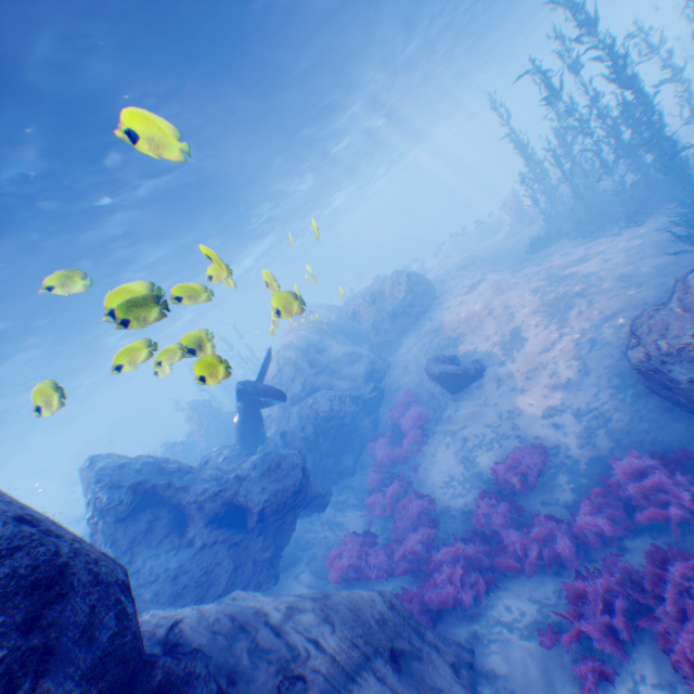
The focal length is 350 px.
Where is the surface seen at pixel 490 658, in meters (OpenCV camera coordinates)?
(2.38, 5.16, 5.74)

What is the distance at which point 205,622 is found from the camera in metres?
4.84

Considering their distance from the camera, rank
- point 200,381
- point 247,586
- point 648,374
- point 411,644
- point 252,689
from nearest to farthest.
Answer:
point 200,381
point 252,689
point 411,644
point 648,374
point 247,586

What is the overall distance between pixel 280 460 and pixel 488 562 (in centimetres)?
607

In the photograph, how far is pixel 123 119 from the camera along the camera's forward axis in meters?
2.97

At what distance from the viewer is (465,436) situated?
1165 cm

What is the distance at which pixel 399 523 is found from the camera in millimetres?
10312

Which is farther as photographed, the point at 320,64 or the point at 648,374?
the point at 320,64

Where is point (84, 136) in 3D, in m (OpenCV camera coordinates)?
(-7.74, -6.21, 10.21)

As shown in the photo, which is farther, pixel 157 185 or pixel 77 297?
pixel 77 297

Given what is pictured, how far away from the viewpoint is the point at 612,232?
13719 millimetres

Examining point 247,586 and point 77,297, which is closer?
point 247,586

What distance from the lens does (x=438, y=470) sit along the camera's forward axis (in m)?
11.5

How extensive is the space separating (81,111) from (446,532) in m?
15.2

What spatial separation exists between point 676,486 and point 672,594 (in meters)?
1.91

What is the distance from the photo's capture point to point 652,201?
1246cm

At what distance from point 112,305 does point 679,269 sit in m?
12.6

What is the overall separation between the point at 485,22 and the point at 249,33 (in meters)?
20.0

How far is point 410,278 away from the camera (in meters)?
20.1

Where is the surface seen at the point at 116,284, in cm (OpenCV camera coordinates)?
(-1361, -368, 2050)

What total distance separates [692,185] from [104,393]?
59.8 m

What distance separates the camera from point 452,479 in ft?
35.5

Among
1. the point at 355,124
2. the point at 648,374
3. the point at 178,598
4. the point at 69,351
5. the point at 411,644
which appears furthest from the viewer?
the point at 69,351
